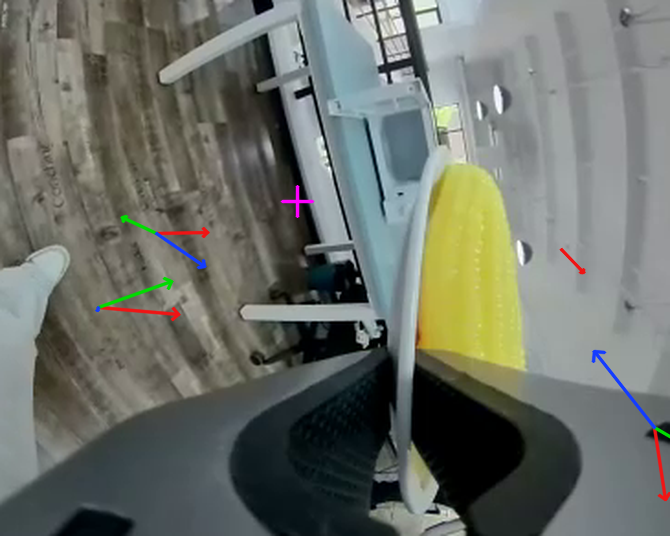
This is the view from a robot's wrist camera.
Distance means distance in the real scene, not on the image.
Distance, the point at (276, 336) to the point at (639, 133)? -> 4.93 m
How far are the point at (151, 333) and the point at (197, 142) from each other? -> 0.82 m
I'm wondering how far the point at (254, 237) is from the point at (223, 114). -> 0.67 m
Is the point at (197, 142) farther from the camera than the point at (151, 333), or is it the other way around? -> the point at (197, 142)
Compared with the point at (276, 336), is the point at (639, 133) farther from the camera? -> yes
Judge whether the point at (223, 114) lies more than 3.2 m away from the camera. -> no
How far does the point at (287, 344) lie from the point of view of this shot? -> 1.70 m
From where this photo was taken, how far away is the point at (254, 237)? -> 1.52 m
